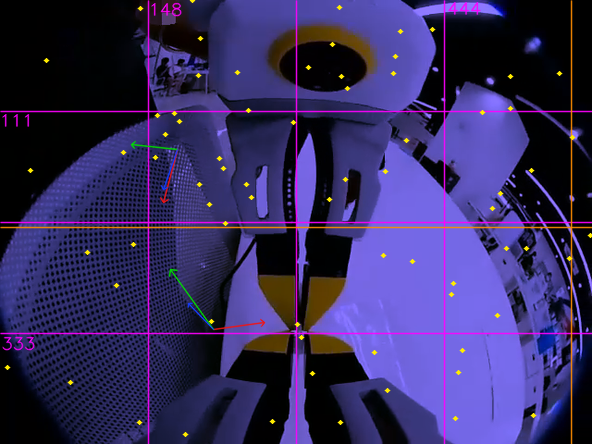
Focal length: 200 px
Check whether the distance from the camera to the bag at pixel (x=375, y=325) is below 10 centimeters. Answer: no
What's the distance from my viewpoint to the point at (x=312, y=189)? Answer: approximately 37.8 centimeters
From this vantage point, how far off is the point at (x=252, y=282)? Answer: approximately 20.9 centimeters
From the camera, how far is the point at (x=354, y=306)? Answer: approximately 23.4 centimeters
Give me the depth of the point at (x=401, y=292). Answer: approximately 27.9 centimeters
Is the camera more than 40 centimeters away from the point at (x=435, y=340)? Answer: no
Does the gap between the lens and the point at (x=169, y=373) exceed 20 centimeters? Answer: no
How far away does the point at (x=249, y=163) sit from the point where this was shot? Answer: approximately 8.8 centimeters
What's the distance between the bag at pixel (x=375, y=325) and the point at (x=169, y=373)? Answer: approximately 24.1 centimeters
